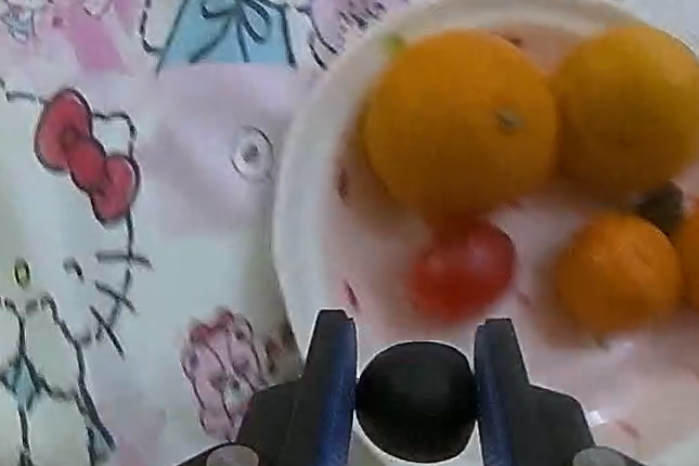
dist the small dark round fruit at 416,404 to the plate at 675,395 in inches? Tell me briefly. Roughly 6.2 in.
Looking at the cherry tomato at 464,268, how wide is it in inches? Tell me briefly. Somewhere near 1.3 in.
